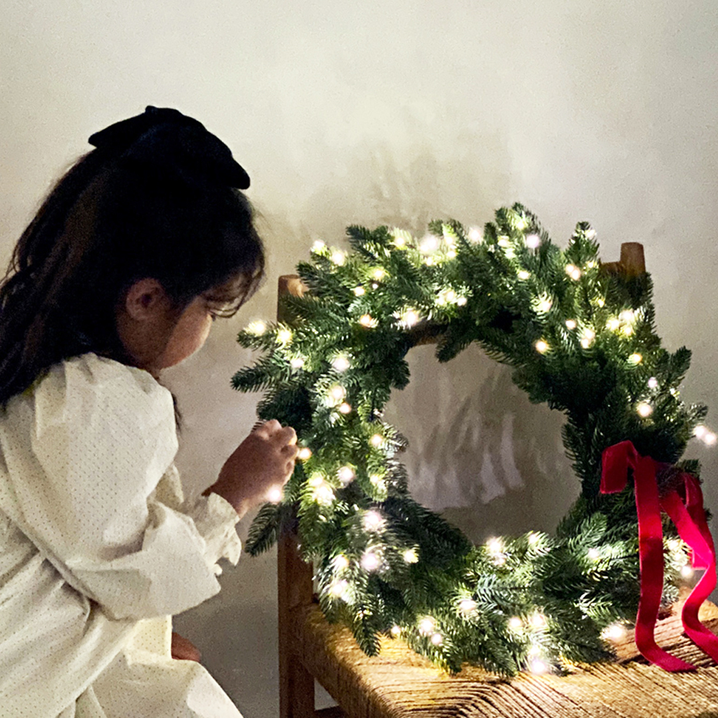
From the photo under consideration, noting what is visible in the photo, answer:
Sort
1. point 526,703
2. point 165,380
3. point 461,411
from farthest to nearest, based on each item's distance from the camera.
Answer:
point 461,411 → point 165,380 → point 526,703

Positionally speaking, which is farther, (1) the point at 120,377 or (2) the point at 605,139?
(2) the point at 605,139

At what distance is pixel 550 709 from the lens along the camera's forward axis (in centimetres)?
69

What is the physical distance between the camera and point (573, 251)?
93 centimetres

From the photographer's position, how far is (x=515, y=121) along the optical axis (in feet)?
4.10

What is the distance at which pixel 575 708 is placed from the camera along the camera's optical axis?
0.70 m

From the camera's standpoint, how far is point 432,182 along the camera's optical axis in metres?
1.21

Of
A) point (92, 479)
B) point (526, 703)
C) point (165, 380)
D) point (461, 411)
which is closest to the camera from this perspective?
point (92, 479)

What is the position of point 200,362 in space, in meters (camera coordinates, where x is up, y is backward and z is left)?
(-0.01, -1.09, 0.24)

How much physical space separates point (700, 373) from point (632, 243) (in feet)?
1.65

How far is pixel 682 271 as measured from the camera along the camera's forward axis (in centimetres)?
138

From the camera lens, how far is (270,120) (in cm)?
110

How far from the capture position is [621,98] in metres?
1.31

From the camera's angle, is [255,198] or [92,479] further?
[255,198]

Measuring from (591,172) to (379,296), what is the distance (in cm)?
65

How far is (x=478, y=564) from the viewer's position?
815 mm

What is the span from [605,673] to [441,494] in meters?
0.52

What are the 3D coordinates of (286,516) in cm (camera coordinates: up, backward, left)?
(-18, -83, 8)

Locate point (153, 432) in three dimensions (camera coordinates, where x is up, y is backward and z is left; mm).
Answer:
(-64, -635, 178)

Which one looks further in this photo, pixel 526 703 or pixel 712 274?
pixel 712 274

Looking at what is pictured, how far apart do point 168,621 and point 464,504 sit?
0.64 metres

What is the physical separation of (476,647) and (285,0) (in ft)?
3.05

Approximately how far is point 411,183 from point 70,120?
1.71 feet
